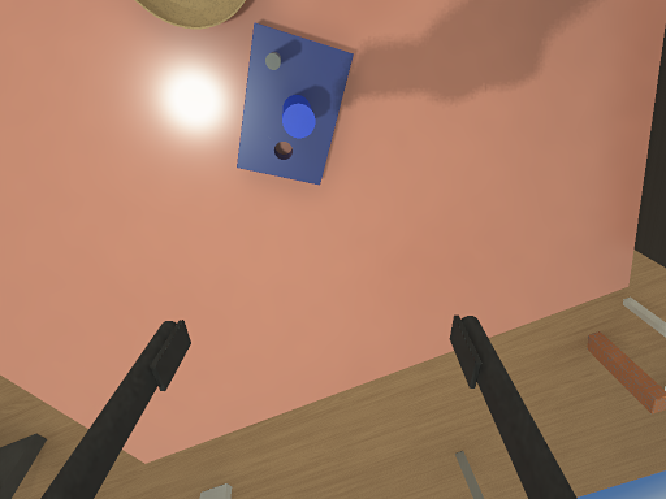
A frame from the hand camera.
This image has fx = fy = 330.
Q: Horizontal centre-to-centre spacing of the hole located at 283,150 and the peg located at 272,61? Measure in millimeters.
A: 90
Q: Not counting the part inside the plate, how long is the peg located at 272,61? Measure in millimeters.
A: 63
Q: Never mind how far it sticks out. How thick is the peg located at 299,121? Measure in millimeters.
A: 30
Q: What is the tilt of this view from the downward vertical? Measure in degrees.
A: 33
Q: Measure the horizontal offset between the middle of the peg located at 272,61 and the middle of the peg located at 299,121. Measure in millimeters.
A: 51
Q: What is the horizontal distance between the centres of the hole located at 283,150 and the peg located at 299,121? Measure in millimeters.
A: 46
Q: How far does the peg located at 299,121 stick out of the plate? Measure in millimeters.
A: 63
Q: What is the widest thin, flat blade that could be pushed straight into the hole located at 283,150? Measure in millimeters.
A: 21
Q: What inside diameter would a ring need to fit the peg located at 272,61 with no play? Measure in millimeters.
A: 12
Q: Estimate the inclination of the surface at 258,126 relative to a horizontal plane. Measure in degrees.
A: 0
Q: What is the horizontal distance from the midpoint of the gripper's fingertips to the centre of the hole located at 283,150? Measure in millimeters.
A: 19
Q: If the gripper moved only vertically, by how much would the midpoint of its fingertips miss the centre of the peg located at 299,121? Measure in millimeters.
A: 30
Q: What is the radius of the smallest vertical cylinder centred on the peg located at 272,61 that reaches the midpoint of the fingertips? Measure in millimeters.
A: 79
